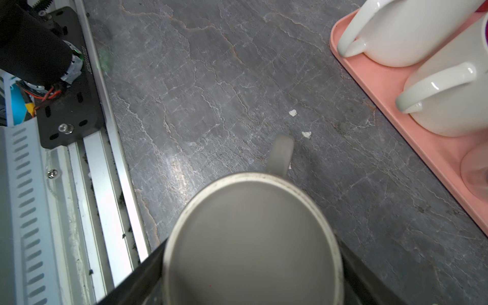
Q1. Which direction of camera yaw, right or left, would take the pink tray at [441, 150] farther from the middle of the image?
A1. Left

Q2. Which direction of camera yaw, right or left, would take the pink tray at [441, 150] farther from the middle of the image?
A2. Left

